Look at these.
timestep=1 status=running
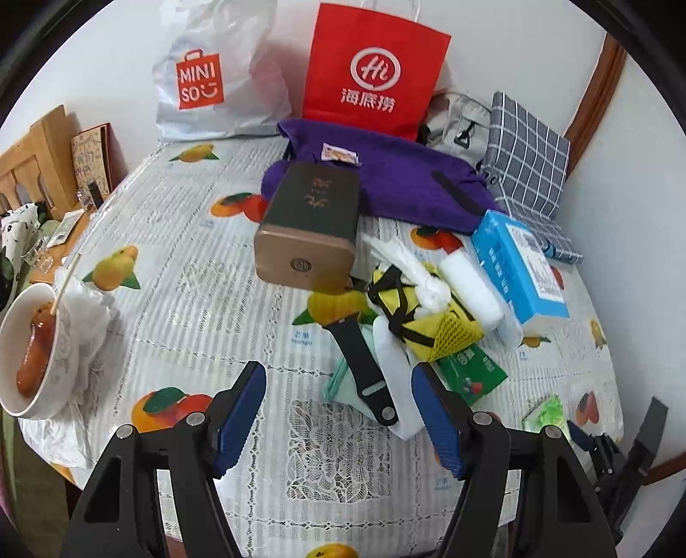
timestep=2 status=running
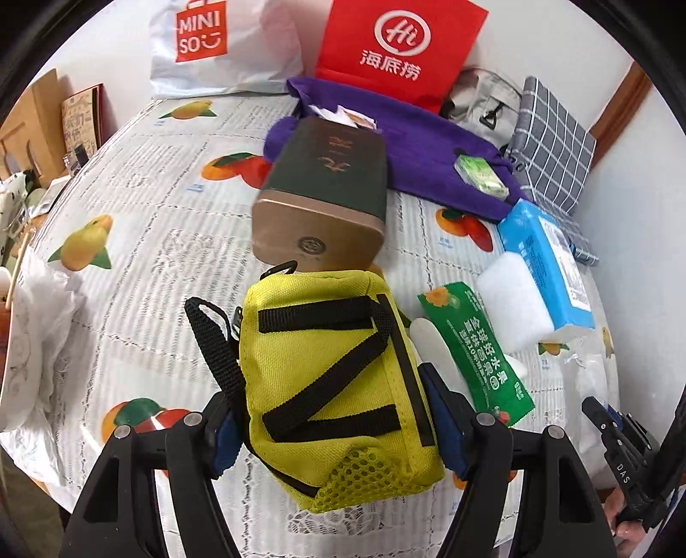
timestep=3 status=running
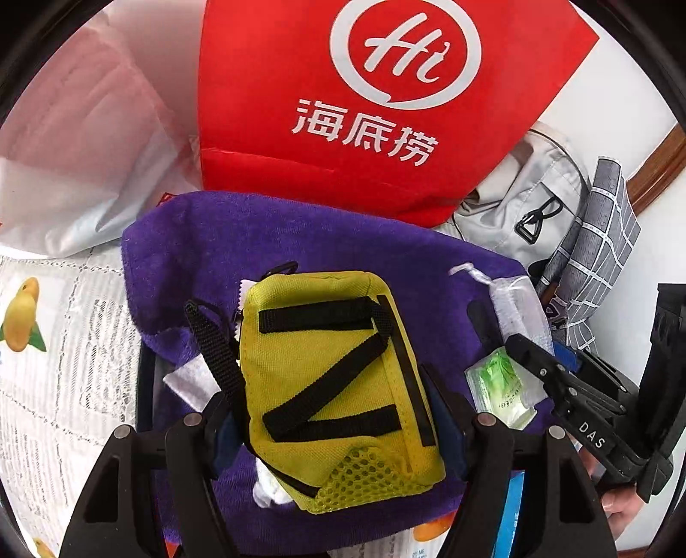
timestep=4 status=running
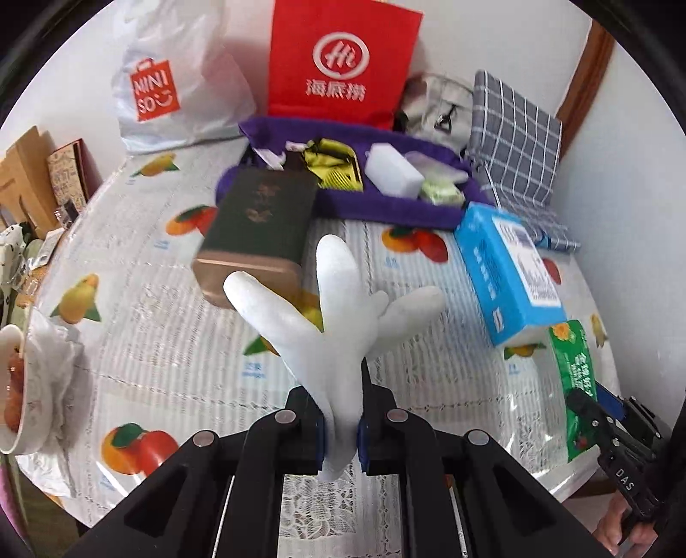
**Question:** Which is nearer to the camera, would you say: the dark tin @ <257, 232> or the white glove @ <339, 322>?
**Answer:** the white glove

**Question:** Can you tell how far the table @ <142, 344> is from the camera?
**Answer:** 177 mm

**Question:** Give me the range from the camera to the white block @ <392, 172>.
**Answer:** 288 mm

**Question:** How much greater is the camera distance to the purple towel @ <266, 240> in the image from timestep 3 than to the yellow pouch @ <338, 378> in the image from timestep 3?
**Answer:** 77 mm

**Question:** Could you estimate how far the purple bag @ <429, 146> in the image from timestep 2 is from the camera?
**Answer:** 333 mm

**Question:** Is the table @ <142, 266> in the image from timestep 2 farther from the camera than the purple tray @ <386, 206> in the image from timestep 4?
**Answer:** no

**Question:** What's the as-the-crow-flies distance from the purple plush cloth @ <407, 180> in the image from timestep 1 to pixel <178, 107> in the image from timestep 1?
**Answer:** 407 mm

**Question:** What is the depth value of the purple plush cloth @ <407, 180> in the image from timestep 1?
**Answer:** 387 mm

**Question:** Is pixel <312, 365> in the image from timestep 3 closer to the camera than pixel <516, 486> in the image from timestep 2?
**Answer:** yes

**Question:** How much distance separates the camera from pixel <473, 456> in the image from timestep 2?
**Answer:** 61 mm

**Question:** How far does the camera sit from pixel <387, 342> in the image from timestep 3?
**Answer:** 105 mm

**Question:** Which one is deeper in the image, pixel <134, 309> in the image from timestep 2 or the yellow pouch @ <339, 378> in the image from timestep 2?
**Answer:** pixel <134, 309> in the image from timestep 2

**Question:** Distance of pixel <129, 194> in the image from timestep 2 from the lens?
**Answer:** 181 mm

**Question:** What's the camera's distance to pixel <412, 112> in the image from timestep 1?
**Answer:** 385 mm

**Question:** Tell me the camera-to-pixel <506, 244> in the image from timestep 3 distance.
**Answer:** 240 mm

